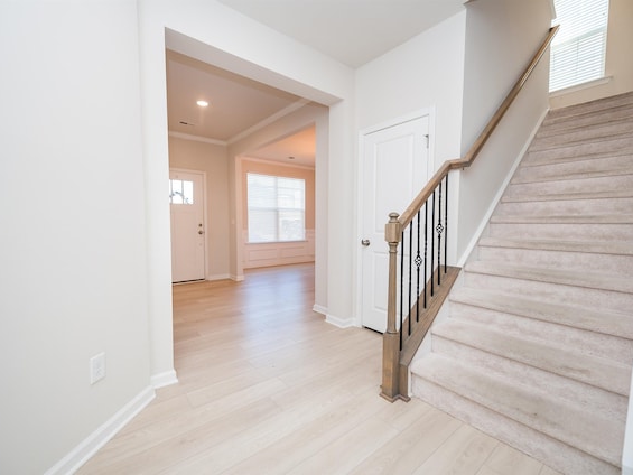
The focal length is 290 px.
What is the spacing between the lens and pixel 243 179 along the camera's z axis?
6.51 metres

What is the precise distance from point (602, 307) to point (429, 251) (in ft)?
3.54

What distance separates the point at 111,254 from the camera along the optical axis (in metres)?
1.51

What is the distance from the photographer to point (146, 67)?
1.77 metres

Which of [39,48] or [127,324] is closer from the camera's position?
[39,48]

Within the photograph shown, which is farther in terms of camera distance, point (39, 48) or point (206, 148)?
point (206, 148)

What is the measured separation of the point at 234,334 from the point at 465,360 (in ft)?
6.62

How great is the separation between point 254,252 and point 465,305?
5.47 meters

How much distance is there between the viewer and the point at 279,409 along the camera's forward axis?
1.71 metres

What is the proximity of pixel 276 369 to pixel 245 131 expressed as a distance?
4.09 m

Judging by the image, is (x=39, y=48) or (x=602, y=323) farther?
(x=602, y=323)

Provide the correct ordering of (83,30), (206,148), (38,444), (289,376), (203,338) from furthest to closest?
(206,148) → (203,338) → (289,376) → (83,30) → (38,444)

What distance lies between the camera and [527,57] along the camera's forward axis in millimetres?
3038

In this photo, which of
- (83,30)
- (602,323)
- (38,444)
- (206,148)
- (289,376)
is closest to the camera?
(38,444)

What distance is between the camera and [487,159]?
2580 mm

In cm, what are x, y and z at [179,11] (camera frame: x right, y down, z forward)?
(-90, -148, 189)

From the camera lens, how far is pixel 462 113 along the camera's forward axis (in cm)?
225

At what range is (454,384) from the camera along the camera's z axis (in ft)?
5.51

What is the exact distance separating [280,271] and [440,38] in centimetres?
509

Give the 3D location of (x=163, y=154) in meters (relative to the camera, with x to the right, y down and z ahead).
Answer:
(-0.99, -0.54, 1.86)

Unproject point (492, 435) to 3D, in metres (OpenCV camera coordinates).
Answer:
(0.90, 1.02, 1.51)

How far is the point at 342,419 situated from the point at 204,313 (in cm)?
242

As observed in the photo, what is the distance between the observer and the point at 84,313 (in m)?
1.36
